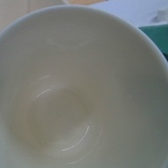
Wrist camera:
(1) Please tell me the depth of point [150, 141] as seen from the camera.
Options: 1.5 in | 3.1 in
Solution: 3.1 in
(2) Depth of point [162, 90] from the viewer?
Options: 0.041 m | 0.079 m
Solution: 0.079 m
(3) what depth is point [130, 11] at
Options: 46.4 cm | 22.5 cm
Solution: 46.4 cm
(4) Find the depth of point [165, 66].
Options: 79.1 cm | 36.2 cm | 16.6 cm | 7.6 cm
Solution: 7.6 cm
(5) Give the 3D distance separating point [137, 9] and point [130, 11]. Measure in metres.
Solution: 0.020 m
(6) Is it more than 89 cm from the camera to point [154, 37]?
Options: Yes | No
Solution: No
